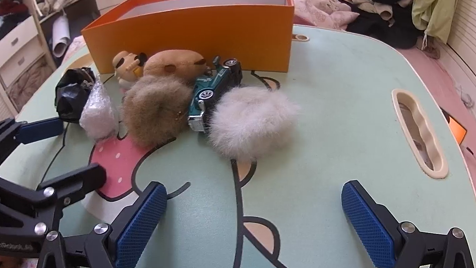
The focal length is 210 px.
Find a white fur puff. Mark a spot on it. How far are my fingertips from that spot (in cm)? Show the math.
Where the fingertips would meet: at (256, 183), depth ≈ 12.9 cm
White fur puff: at (253, 121), depth ≈ 12.2 cm
Ahead = object depth − fingertip depth = 12.2 − 12.9 = -0.7 cm
Right of the fingertips ≈ -0.2 cm
Down from the fingertips ≈ -3.9 cm
Total distance = √(ahead² + right² + down²) = √((-0.7)² + (-0.2)² + (-3.9)²) = 4.0 cm
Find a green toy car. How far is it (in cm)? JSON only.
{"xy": [227, 76], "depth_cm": 15.4}
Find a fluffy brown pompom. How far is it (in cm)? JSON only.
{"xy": [155, 105], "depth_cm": 13.2}
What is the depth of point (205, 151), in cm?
13.9
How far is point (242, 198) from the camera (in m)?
0.12
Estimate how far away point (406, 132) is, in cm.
14.4
